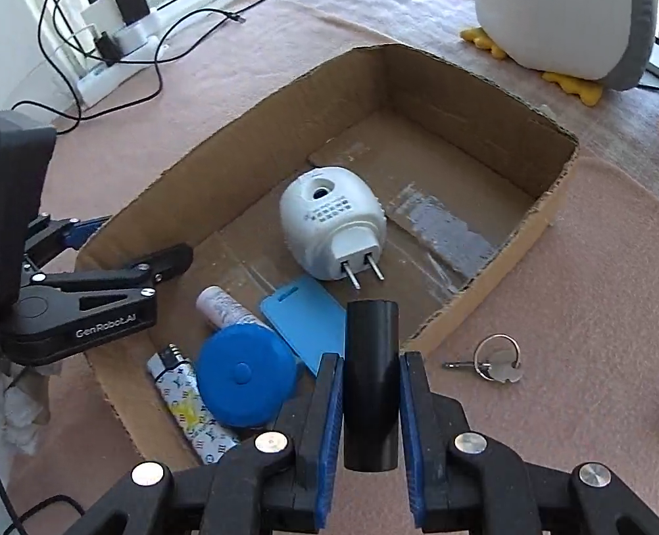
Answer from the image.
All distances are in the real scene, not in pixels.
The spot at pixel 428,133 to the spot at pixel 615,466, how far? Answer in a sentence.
My estimate is 250mm.

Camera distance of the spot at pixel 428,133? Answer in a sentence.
It's roughly 278mm from the lens.

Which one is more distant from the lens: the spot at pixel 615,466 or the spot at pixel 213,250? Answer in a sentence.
The spot at pixel 213,250 is the farther one.

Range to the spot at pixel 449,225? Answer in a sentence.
The spot at pixel 449,225 sits about 236mm away.

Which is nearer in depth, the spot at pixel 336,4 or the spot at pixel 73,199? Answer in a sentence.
The spot at pixel 73,199 is nearer.

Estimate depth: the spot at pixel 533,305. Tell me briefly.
Somewhere near 208mm.

